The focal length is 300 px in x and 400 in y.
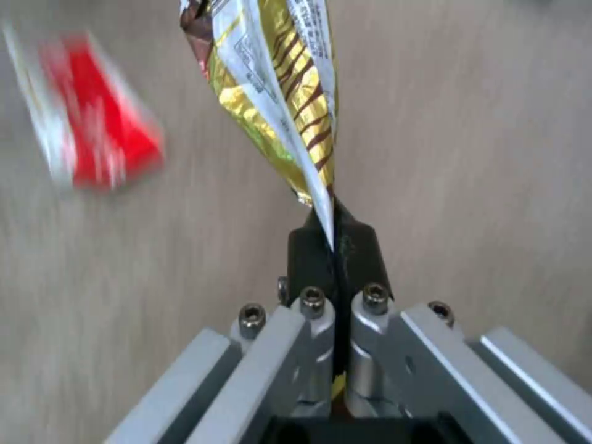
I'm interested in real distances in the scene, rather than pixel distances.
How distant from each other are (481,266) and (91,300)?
33.0 cm

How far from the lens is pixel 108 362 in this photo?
233mm

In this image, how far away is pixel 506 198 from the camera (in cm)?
27.1

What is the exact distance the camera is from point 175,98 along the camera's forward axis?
31.6 centimetres

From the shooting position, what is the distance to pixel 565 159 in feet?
0.925

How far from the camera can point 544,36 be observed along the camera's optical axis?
13.10 inches

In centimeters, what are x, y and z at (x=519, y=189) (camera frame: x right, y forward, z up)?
(20.5, 27.3, 2.3)

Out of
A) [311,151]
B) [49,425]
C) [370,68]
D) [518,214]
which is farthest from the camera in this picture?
[370,68]

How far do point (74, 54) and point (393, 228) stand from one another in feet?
1.192

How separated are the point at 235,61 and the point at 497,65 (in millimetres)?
325

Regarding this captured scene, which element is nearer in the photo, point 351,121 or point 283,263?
point 283,263

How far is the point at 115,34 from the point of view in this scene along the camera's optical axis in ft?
1.143

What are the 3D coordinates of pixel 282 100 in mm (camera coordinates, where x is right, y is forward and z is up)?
(-5, 112, 34)

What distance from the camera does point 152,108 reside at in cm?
31.3

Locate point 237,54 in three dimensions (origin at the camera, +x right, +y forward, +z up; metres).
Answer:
(-0.024, 0.117, 0.050)

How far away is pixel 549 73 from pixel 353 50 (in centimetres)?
20.7

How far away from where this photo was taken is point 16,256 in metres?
0.263

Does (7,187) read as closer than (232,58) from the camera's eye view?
No

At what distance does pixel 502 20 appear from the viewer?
1.123 feet

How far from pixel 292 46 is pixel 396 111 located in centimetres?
22.2

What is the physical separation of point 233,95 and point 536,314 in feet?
0.866

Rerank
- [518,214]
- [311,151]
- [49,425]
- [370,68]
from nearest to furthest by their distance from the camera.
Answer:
[311,151] < [49,425] < [518,214] < [370,68]
